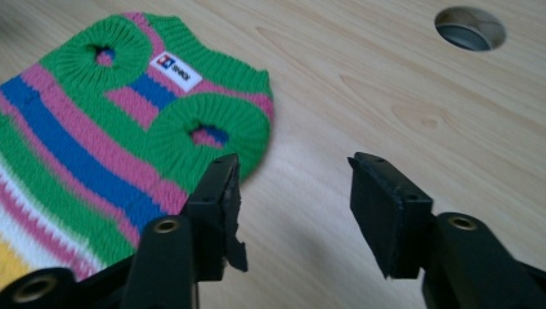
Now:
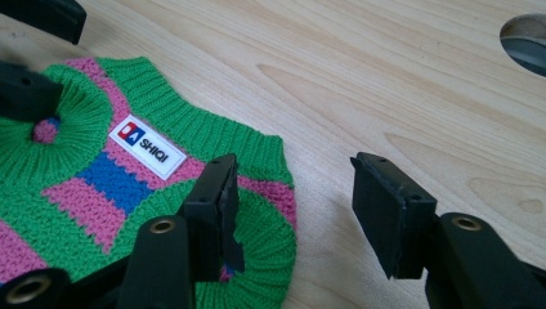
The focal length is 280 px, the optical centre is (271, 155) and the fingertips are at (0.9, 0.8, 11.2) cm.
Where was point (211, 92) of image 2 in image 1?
[221, 42]
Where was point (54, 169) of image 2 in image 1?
[112, 80]
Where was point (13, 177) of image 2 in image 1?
[85, 83]
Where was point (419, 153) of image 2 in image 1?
[362, 89]
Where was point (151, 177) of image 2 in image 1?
[177, 89]
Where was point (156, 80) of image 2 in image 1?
[184, 31]
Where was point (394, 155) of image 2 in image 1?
[345, 89]
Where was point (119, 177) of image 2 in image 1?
[155, 88]
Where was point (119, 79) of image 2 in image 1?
[158, 28]
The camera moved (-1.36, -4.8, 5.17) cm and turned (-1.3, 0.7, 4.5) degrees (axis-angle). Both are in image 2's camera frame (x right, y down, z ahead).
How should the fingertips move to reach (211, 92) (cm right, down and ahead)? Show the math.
Same point in image 1: (221, 42)
Lens distortion: small
Corrected for the turn = (221, 42) rotated by (1.3, -0.7, -4.5) degrees = (208, 39)
Shift in y = 39 - 92 = -53 px
Pixels from centre = 39 - 155 = -116 px
Depth = (focal length × move down - pixels from centre × move ahead) / shift = (280 × (-4.8) - (-116) × 5.17) / (-53) = (-1344 - (-599.72)) / (-53) = -744.28 / (-53) = 14.0 cm
Right of the camera = (x - centre x) × depth / focal length = (211 - 271) × 14.0 / 280 = -3.0 cm
Down from the camera = (y - centre y) × depth / focal length = (92 - 155) × 14.0 / 280 = -3.1 cm
Offset = (right, down, depth) - fingertips = (-3.0, -3.1, 14.0) - (0.9, 0.8, 11.2) = (-3.9, -3.9, 2.8) cm
Between the fingers? no
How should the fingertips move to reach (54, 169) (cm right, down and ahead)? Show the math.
Same point in image 1: (112, 80)
Lens distortion: small
Corrected for the turn = (112, 80) rotated by (1.3, -0.7, -4.5) degrees = (101, 86)
Shift in y = 86 - 169 = -83 px
Pixels from centre = 86 - 155 = -69 px
Depth = (focal length × move down - pixels from centre × move ahead) / shift = (280 × (-4.8) - (-69) × 5.17) / (-83) = (-1344 - (-356.73)) / (-83) = -987.27 / (-83) = 11.9 cm
Right of the camera = (x - centre x) × depth / focal length = (54 - 271) × 11.9 / 280 = -9.2 cm
Down from the camera = (y - centre y) × depth / focal length = (169 - 155) × 11.9 / 280 = 0.6 cm
Offset = (right, down, depth) - fingertips = (-9.2, 0.6, 11.9) - (0.9, 0.8, 11.2) = (-10.1, -0.2, 0.7) cm
Between the fingers? no
